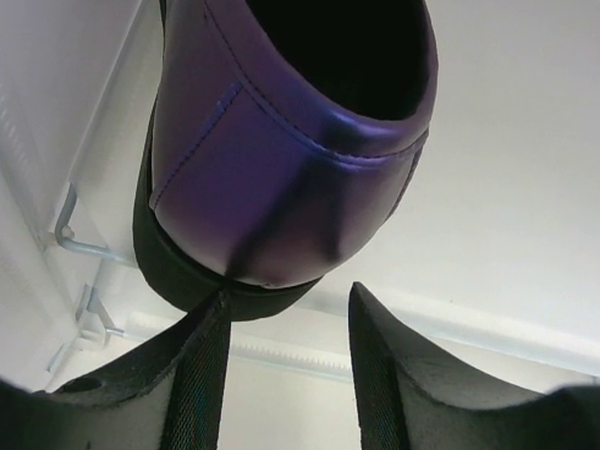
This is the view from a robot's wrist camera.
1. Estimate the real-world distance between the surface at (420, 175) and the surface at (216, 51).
15.8 centimeters.
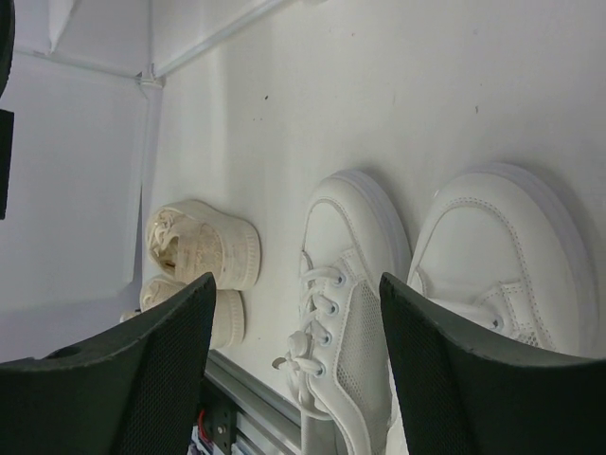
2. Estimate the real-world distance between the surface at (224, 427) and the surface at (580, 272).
43.6 centimeters.
